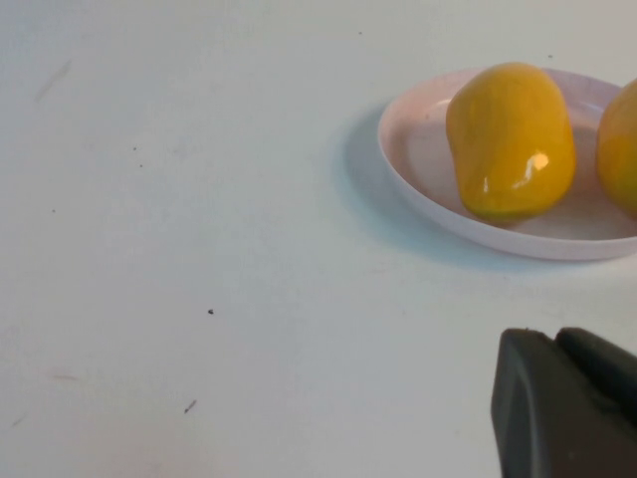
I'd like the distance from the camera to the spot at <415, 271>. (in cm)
29.8
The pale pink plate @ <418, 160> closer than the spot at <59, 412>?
no
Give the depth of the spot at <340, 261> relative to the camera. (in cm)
30.5
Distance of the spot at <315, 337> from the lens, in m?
0.269
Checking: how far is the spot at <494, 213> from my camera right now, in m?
0.295
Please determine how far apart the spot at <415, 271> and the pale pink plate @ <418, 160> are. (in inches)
3.8
